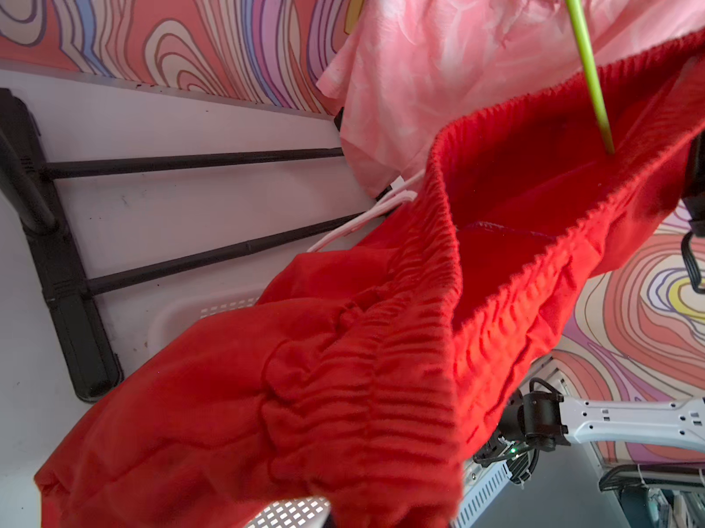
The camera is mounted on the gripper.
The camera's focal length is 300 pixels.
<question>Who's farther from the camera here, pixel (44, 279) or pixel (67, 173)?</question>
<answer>pixel (67, 173)</answer>
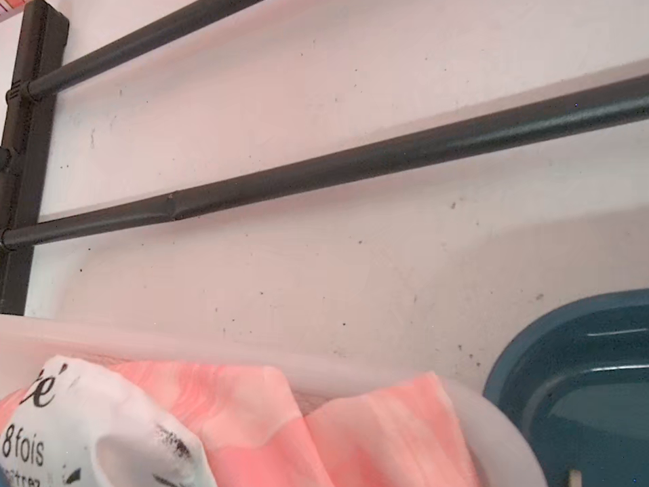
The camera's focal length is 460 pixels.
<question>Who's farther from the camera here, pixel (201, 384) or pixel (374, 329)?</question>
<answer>pixel (374, 329)</answer>
